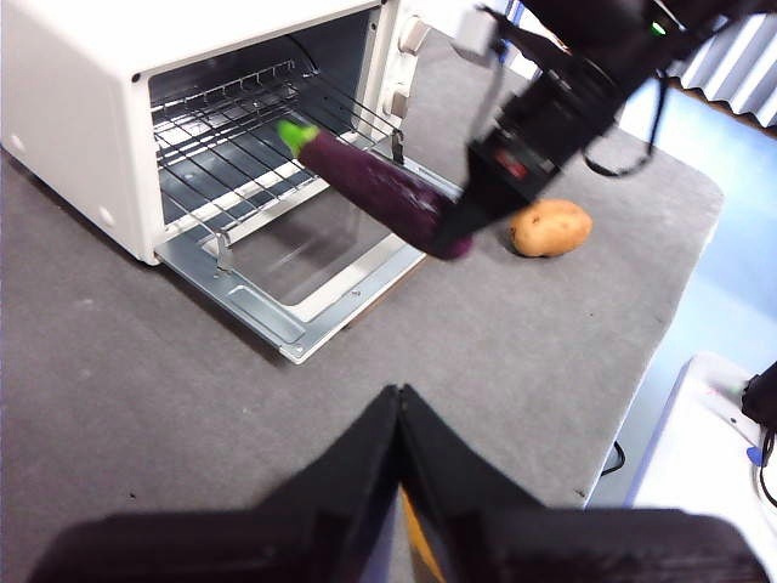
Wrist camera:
1. Is the potato located at column 554, row 225's width under 0.041 m?
no
